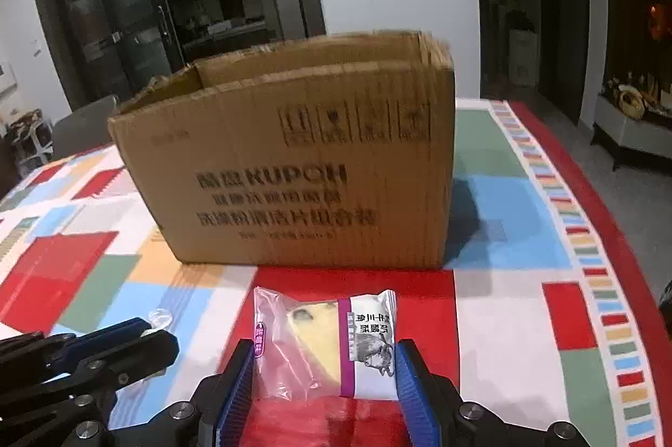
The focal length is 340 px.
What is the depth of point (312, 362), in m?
0.11
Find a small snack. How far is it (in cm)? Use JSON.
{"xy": [313, 349], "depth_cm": 11.3}
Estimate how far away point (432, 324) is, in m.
0.21
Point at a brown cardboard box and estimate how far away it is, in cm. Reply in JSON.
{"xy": [313, 151], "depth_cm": 18.6}
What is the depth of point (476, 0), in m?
0.87
